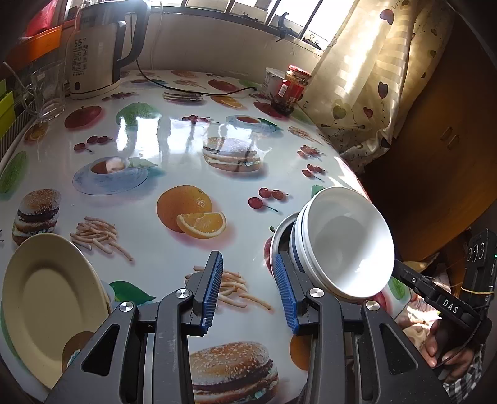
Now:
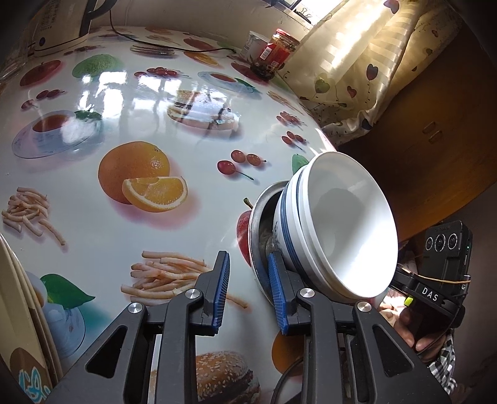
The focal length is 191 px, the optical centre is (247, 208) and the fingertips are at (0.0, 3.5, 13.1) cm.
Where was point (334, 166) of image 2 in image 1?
[337, 198]
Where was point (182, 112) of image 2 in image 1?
[216, 157]
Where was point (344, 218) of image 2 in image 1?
[349, 238]
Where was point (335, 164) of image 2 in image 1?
[338, 196]
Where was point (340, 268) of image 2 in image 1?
[345, 278]
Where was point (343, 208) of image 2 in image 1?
[347, 230]
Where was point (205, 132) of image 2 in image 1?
[236, 174]
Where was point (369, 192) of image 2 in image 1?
[369, 216]
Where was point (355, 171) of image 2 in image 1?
[356, 200]
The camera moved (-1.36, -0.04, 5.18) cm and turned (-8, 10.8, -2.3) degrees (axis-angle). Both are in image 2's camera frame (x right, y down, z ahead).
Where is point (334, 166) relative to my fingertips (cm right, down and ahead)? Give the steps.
Same point in image 1: (337, 198)
Lens distortion: small
Corrected for the turn = (337, 198) rotated by (8, -10.8, 2.3) degrees = (298, 175)
Disparity in x = 298 − 334 = -36 px
Pixels from centre = 298 − 247 = 51 px
Depth = (focal length × move right − pixels from centre × move ahead) ÷ disparity = (191 × (-1.36) − 51 × 5.18) ÷ (-36) = (-259.76 − 264.18) ÷ (-36) = -523.94 ÷ (-36) = 14.6 cm
Right of the camera ≈ 7.3 cm
Down from the camera ≈ -3.5 cm
Offset = (right, down, depth) − fingertips = (7.3, -3.5, 14.6) − (0.0, 3.5, 13.1) = (7.3, -7.0, 1.5) cm
Would the fingertips close on that exact spot? no
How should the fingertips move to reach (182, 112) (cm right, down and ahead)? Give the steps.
Same point in image 1: (216, 157)
Lens distortion: too large to triangulate
Depth ≈ 19.6 cm
Right of the camera ≈ -7.6 cm
Down from the camera ≈ -11.4 cm
Offset = (right, down, depth) − fingertips = (-7.6, -11.4, 19.6) − (0.0, 3.5, 13.1) = (-7.6, -14.9, 6.5) cm
Would the fingertips close on that exact spot? no
